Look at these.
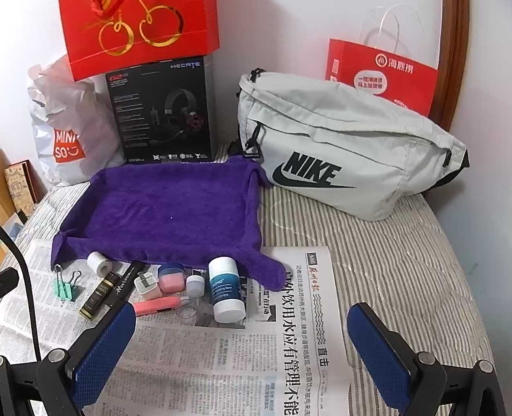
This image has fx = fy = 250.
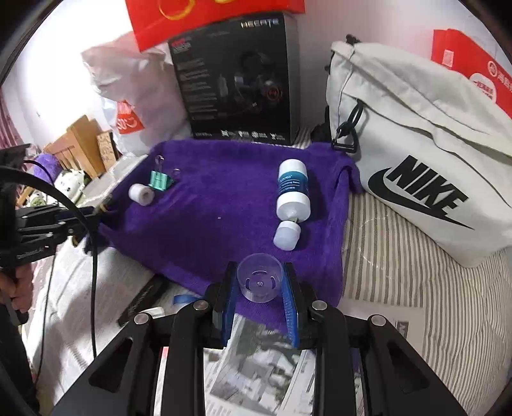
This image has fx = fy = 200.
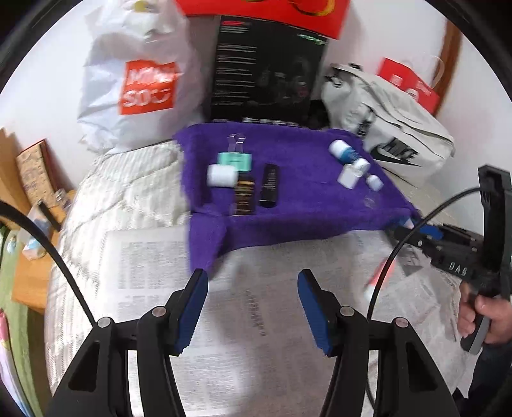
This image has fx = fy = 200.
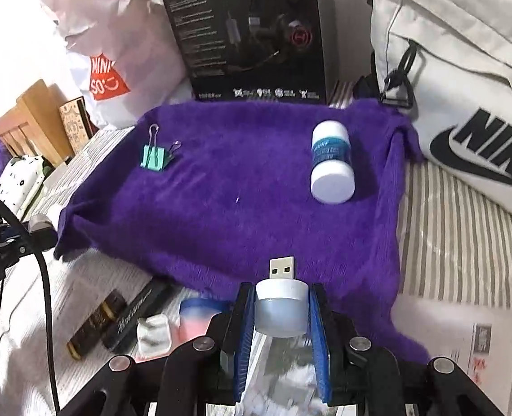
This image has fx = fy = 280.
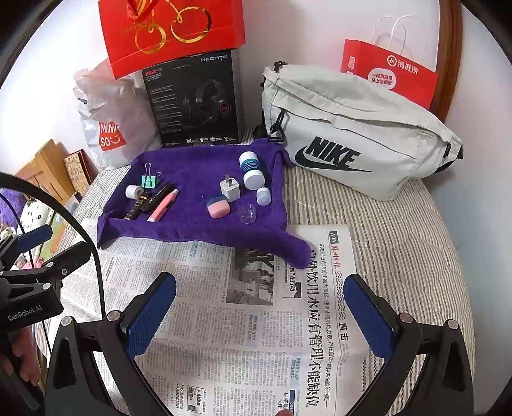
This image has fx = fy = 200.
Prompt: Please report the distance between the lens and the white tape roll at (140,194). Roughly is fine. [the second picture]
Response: About 10 inches from the camera.

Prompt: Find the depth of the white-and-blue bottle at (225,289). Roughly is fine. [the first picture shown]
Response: Approximately 10 inches.

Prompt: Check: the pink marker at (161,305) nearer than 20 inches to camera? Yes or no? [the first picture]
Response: Yes

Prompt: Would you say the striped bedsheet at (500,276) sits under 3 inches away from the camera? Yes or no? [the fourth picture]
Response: No

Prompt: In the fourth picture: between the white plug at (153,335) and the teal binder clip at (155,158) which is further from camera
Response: The teal binder clip, by depth.

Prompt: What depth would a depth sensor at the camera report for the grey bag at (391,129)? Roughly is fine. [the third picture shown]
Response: The grey bag at (391,129) sits about 12 inches away.

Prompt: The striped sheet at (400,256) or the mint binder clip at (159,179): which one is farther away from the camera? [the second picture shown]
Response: I'd go with the mint binder clip.

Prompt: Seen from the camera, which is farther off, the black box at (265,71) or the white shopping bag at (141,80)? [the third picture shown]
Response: The farther one is the black box.

